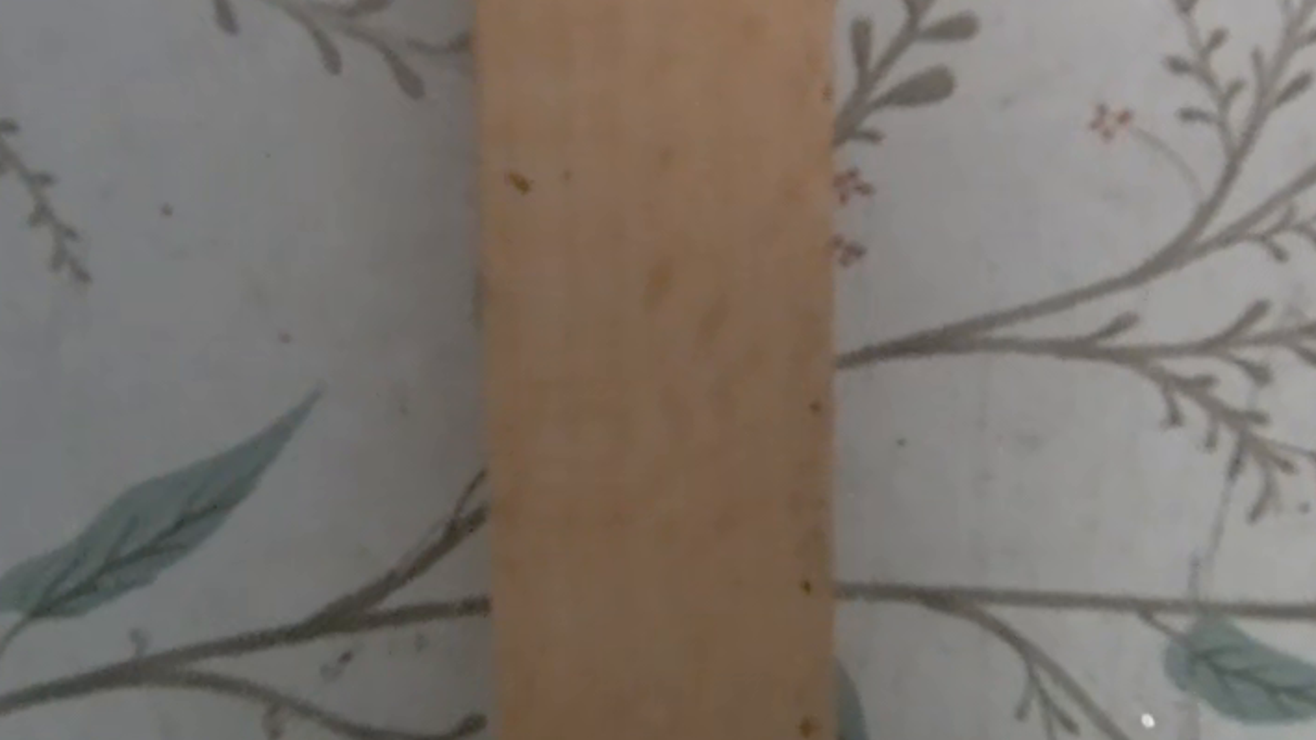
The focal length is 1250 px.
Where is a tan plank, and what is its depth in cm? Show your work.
Location: (710, 284)
Opposite edges: (483, 292), (832, 282)
Size in the image = √((832 − 483)² + (292 − 282)²) = 349 px
Actual size ≈ 2.3 cm
Depth = focal length × actual size ÷ size in the image = 1250 × 2.3 ÷ 349 = 8.2 cm
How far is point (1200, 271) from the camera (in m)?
0.103
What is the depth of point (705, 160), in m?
0.083
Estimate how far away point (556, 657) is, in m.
0.086
